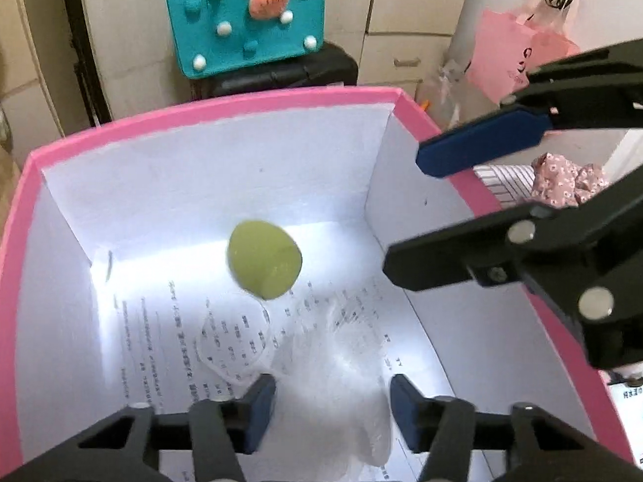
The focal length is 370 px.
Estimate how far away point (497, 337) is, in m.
0.160
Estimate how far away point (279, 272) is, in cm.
21.0
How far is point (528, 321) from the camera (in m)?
0.139
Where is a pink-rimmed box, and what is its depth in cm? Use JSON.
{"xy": [207, 109], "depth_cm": 15.5}
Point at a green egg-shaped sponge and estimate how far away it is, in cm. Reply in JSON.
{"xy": [264, 265], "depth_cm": 20.6}
